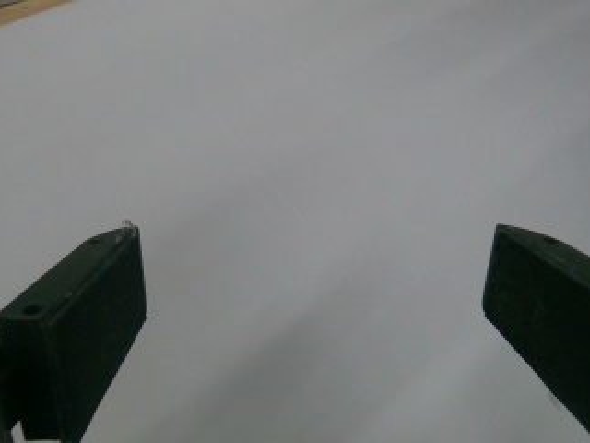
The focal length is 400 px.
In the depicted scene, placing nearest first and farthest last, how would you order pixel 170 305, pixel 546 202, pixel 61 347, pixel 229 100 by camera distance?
pixel 61 347, pixel 170 305, pixel 546 202, pixel 229 100

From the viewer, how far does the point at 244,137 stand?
8.78 inches

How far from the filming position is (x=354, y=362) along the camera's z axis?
0.492 ft

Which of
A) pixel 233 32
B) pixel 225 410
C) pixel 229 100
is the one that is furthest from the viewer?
pixel 233 32

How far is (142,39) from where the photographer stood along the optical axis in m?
0.287

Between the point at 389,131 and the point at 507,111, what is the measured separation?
0.069m

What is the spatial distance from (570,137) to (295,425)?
0.201m

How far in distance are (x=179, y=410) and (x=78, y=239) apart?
0.316ft

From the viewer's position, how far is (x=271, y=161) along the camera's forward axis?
0.212 m

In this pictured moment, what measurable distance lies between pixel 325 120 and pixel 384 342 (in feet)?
0.423

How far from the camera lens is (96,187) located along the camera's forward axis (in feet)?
0.666

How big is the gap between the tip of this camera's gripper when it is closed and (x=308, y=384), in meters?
0.061

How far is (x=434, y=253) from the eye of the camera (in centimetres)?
17.7

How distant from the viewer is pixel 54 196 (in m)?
0.200

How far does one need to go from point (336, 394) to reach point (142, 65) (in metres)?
0.240

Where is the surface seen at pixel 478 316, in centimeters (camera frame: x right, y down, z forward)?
(7.1, 3.7, 16.0)

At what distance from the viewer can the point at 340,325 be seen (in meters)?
0.158

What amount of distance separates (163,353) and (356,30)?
24.8cm

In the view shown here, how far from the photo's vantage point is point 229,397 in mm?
143

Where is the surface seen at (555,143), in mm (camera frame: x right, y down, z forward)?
(136, -41, 216)

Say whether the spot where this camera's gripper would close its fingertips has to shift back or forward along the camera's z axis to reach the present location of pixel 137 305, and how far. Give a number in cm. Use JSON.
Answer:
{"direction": "back", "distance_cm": 1.8}

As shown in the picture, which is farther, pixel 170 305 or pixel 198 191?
pixel 198 191

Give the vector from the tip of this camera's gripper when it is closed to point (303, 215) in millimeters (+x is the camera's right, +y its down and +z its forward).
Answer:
(1, -11, 77)

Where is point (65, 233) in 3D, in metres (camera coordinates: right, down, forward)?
(-0.111, 0.006, 0.186)

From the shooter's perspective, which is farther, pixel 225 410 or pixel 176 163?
pixel 176 163

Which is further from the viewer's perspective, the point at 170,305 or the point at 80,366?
the point at 170,305

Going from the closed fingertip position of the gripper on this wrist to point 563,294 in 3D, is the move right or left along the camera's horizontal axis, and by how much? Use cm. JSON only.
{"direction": "right", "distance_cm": 4.6}
